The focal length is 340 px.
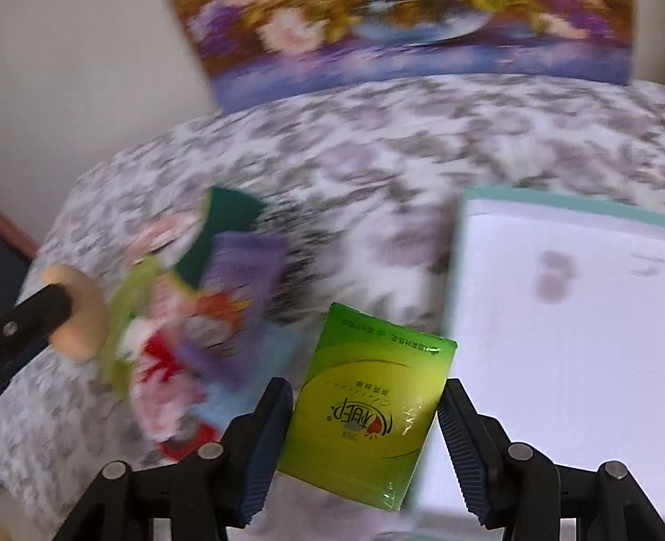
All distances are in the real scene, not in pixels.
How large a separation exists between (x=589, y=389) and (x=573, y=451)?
4.0cm

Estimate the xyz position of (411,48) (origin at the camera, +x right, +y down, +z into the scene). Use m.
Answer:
(0.090, -0.275, 0.348)

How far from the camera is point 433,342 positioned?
0.109 m

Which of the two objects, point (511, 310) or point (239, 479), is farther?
point (511, 310)

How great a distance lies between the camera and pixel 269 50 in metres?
0.386

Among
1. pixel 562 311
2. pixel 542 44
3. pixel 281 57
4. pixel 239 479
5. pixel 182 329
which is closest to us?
pixel 239 479

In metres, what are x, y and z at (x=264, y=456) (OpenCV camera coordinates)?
(-0.020, 0.051, 0.084)

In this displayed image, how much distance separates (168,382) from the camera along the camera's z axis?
19.5 centimetres

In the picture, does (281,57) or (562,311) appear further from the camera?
(281,57)

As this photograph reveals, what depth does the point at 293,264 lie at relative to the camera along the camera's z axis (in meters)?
0.229

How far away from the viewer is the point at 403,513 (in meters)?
0.163

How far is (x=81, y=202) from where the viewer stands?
22.01 inches

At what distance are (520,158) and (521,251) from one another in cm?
10.4

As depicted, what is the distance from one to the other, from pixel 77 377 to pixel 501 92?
1.959 feet

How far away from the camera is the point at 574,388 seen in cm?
16.2

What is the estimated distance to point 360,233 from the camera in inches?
10.84

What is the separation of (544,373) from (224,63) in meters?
0.517

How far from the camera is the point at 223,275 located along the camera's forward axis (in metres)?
0.216

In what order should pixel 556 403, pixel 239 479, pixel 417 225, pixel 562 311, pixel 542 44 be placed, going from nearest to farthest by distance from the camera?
pixel 239 479
pixel 556 403
pixel 562 311
pixel 417 225
pixel 542 44

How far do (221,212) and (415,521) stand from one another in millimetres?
255

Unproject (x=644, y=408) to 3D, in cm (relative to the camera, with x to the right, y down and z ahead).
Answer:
(19.6, 8.4, 13.5)

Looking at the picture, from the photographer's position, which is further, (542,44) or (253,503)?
(542,44)

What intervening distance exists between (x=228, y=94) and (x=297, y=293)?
37.3 centimetres
